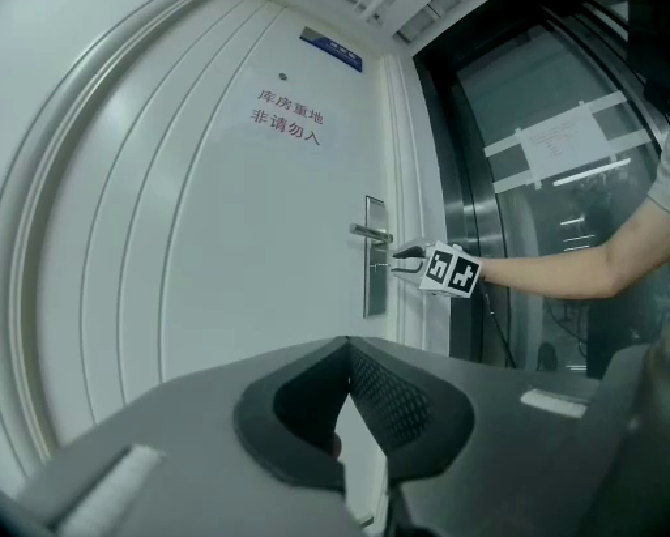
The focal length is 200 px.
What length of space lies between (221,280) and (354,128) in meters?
0.553

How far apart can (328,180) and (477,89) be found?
1004mm

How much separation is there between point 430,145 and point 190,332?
0.994 metres

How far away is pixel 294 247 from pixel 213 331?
8.93 inches

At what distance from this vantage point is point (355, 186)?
501 mm

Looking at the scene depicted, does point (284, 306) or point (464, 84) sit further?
point (464, 84)

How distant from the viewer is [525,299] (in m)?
0.519

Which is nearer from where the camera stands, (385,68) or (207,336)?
(207,336)

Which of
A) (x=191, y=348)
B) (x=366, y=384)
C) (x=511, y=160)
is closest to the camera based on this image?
(x=366, y=384)

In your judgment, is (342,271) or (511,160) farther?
(511,160)

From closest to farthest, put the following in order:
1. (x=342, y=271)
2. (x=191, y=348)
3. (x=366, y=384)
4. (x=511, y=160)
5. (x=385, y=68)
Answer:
(x=366, y=384), (x=191, y=348), (x=342, y=271), (x=511, y=160), (x=385, y=68)

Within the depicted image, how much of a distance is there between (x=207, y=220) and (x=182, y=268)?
98 millimetres

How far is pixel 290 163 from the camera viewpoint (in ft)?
1.341

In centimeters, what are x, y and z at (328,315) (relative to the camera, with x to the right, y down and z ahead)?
(-1.5, 10.7, 44.7)

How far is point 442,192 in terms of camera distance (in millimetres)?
686

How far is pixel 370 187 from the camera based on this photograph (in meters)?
0.526

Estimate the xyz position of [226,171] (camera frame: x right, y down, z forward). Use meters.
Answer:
(-0.222, -0.188, 0.340)

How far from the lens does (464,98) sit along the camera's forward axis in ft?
2.164

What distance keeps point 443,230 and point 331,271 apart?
48.1cm

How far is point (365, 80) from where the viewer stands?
55.3 cm

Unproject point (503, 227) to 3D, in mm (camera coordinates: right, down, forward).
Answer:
(642, -136, 591)

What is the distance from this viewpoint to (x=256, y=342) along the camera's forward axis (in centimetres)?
36.9

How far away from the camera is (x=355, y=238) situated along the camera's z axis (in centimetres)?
49.4
